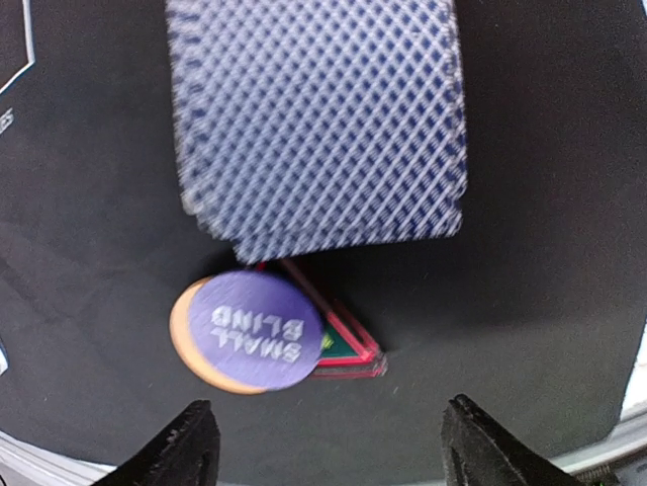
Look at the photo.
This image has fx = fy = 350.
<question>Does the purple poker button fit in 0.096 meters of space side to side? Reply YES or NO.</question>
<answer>YES.</answer>
